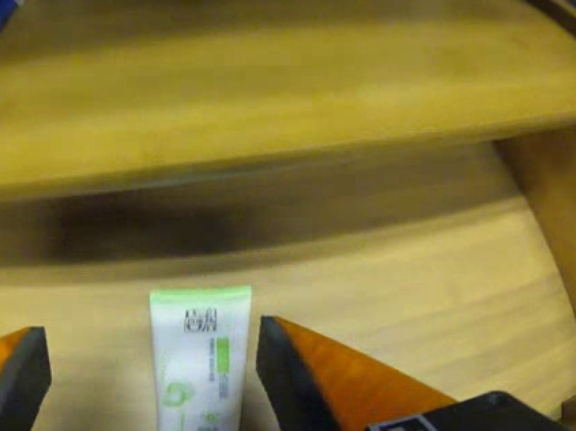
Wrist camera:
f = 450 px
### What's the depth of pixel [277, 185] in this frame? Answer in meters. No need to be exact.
Approximately 0.29 meters.

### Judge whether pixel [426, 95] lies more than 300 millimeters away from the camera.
No.

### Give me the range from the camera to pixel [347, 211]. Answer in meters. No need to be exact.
Approximately 0.29 meters.

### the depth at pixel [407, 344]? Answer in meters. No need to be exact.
Approximately 0.25 meters.

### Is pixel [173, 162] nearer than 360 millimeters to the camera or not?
Yes.

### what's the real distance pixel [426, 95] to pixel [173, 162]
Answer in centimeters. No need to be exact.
Approximately 13 centimeters.

